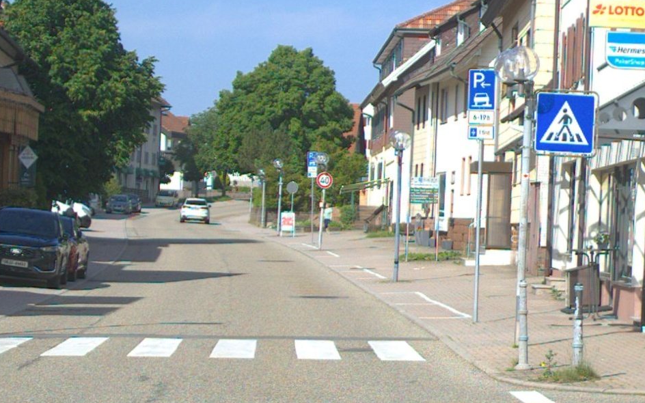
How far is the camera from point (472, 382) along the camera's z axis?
2314 cm

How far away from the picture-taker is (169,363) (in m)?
25.3

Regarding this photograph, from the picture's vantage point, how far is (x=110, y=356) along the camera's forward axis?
87.2 feet

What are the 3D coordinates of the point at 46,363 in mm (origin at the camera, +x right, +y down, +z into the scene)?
(-2949, 1716, 25058)

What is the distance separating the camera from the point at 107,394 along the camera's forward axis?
20.9 metres

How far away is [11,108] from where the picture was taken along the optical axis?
68.8 metres

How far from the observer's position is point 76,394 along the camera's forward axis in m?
20.8

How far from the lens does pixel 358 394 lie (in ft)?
68.7

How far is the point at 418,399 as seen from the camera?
20435 mm

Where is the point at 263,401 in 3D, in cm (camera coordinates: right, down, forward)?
(-51, 171, 2014)

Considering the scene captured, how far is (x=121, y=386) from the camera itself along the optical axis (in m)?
21.8
